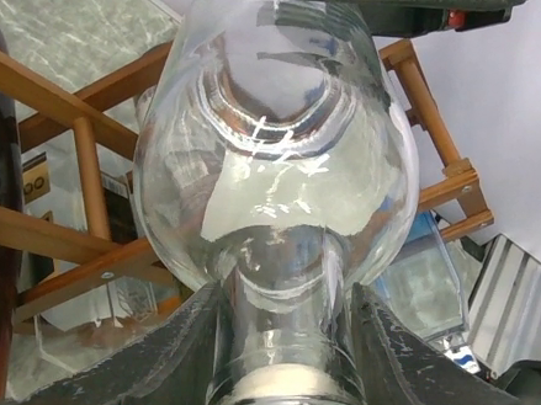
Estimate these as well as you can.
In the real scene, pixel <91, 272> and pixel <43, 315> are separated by 90 millimeters, point to point.
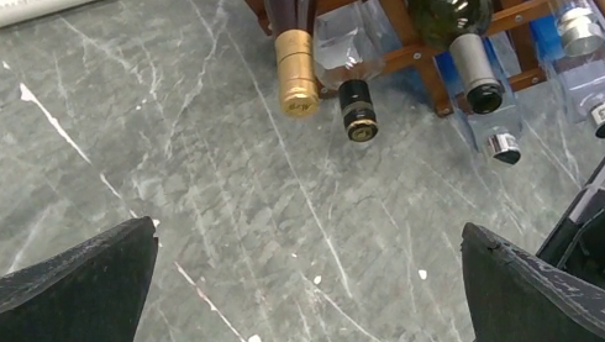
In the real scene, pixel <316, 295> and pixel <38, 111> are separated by 284 millimeters, point to point.
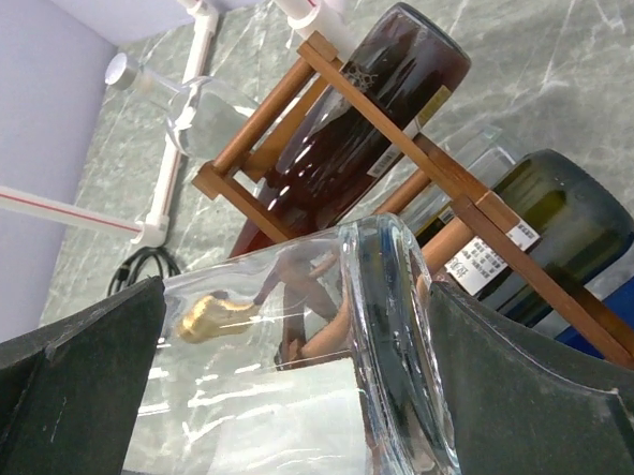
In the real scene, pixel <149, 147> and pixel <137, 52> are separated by 248 millimeters, point to point.
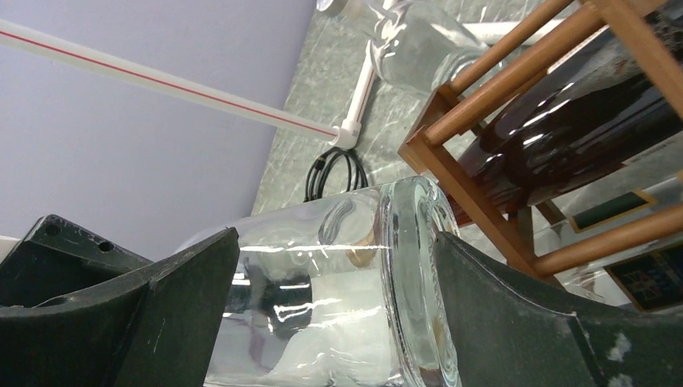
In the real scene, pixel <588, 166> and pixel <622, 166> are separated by 17 millimeters, point to point.
